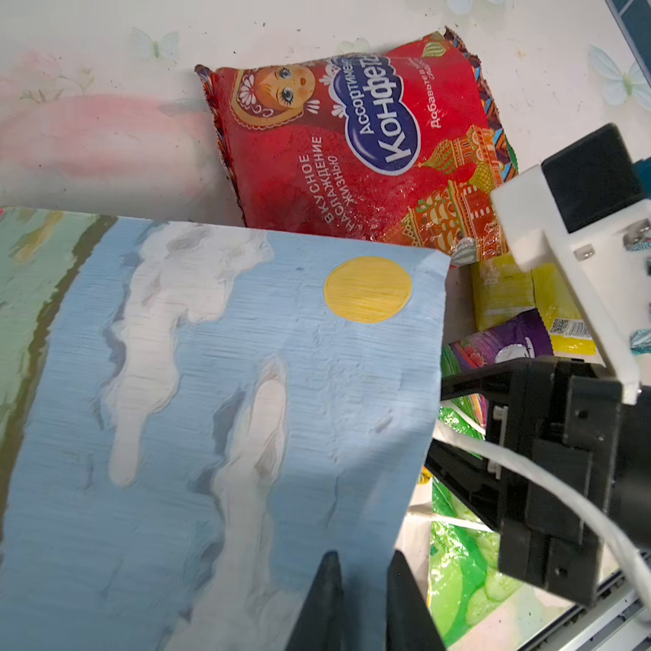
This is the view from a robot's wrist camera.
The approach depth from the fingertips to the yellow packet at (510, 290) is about 10 inches.
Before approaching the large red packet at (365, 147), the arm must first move 0 inches right and 4 inches up.
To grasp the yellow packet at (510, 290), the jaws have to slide right.
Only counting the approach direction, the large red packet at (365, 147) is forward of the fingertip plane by 10 inches.
